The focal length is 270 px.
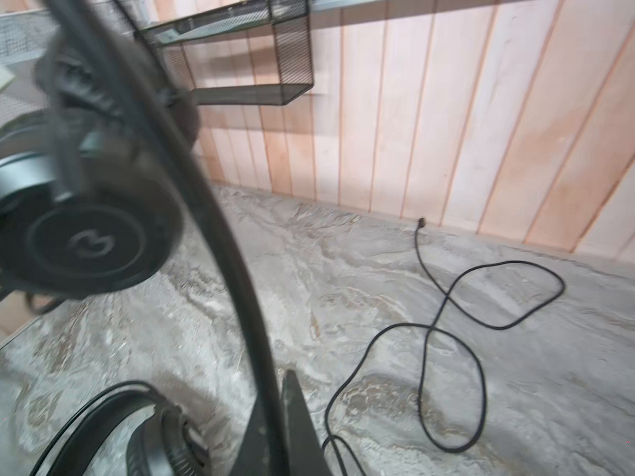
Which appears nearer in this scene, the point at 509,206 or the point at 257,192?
the point at 509,206

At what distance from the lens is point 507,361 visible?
15.22 inches

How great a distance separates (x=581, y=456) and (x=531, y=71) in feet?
1.439

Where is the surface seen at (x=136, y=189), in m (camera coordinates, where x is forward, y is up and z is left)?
(0.120, 0.023, 0.090)

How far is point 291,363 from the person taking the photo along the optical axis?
0.389 meters

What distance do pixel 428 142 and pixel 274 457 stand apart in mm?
553

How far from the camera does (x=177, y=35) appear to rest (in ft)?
1.459

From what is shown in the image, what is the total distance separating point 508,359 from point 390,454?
195mm

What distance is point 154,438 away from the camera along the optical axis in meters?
0.243

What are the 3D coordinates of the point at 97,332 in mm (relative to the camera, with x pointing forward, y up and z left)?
(436, -163, 403)

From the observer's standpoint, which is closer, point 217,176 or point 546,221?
point 546,221

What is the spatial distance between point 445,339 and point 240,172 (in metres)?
0.633

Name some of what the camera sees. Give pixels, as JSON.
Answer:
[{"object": "thin black headphone cable", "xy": [229, 246]}, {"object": "cable plug", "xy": [422, 223]}]

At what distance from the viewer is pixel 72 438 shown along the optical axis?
28.6cm

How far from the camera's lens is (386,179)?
0.599m

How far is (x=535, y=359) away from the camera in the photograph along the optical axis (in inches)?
15.28

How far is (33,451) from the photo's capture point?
31.1 cm

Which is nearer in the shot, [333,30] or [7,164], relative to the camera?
[7,164]
